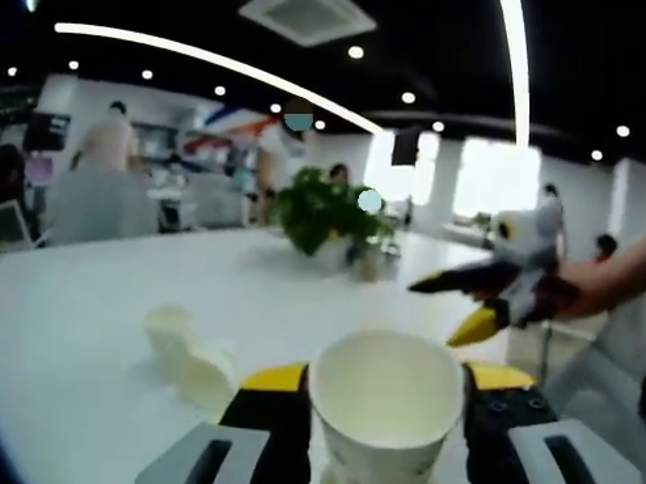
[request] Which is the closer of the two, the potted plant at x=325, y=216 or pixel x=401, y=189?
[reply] potted plant at x=325, y=216
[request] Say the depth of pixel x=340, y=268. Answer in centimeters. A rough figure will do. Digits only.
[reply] 88
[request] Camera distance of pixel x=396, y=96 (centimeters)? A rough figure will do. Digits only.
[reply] 431
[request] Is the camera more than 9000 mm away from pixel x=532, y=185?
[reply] no
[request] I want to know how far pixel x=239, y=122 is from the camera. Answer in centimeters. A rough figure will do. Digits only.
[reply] 539
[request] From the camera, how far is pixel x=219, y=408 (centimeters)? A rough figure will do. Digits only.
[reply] 27
